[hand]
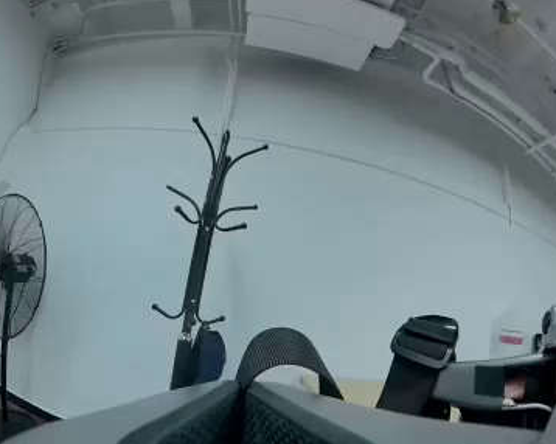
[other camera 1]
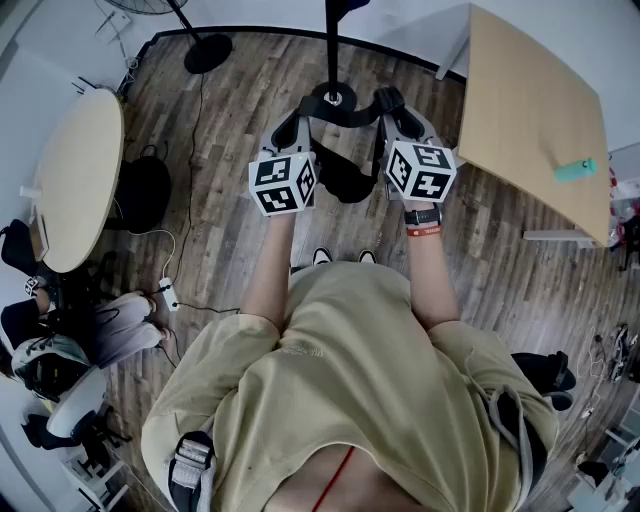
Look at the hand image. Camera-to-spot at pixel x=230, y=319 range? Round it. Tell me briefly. Approximately 4 feet.
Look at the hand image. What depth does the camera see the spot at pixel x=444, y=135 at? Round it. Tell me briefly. I'd say 7 feet.
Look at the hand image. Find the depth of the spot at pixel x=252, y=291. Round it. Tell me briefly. I'd estimate 4 feet.
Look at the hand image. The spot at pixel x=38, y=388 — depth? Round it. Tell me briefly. About 3 feet.
